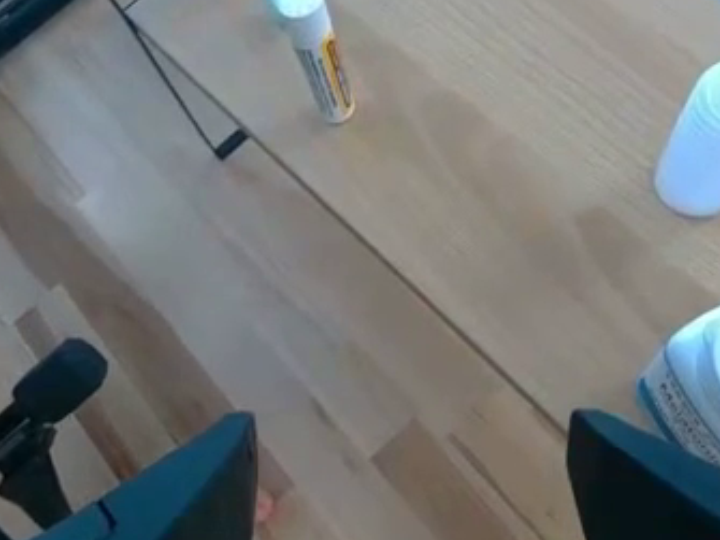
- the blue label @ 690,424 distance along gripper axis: 3.9 inches
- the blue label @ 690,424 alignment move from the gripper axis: right by 3.7 inches; down by 2.0 inches
